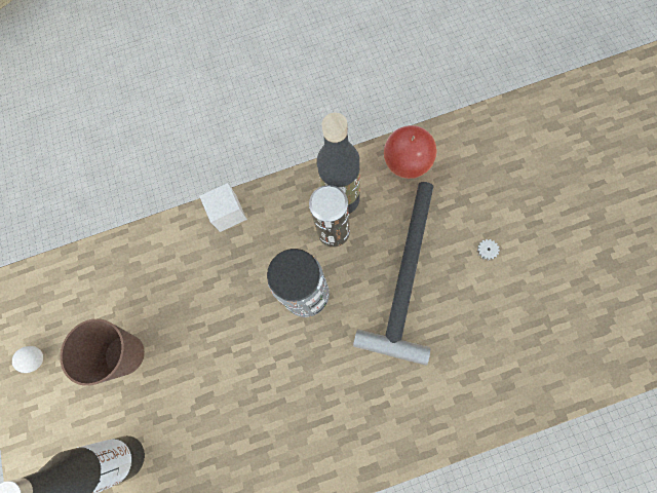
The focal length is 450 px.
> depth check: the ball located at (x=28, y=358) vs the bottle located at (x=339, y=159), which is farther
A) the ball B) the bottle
A)
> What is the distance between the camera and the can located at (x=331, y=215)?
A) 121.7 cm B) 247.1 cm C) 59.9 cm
C)
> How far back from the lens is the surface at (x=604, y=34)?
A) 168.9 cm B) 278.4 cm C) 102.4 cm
A)
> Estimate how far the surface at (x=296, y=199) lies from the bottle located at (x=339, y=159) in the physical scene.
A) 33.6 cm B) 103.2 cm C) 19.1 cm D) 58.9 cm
C)
